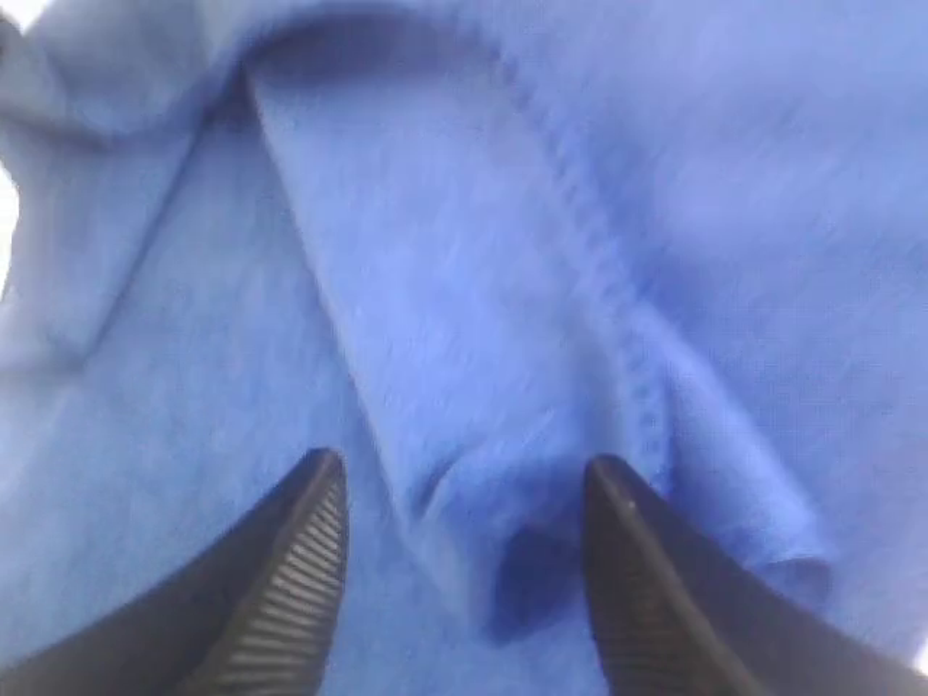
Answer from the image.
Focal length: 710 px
the blue towel @ column 471, row 247 lateral position vs fingertips (cm): 0.3 to the right
range to the blue towel @ column 471, row 247 (cm): 15.7
tool-frame up/down offset to the blue towel @ column 471, row 247 (cm): 3.2 up
